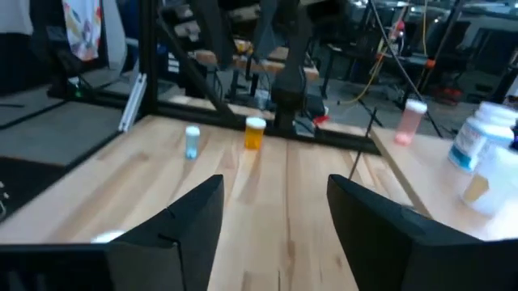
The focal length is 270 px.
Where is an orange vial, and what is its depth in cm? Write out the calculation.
Position in the image: (256, 124)
Endpoints: (253, 148), (256, 117)
Size in pixels = √((256 - 253)² + (148 - 117)²) = 31 px
Real size ≈ 7.3 cm
Distance from the camera = focal length · real size / size in pixels = 270 · 7.3 / 31 = 63.6 cm
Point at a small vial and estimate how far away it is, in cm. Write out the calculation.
Position in the image: (193, 129)
Endpoints: (192, 125), (192, 158)
Size in pixels = 158 - 125 = 33 px
Real size ≈ 6.9 cm
Distance from the camera = focal length · real size / size in pixels = 270 · 6.9 / 33 = 56.5 cm
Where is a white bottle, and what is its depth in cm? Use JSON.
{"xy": [486, 132], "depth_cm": 31.1}
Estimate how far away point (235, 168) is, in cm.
54.0
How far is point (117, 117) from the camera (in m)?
0.713
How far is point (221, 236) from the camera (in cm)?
37.7
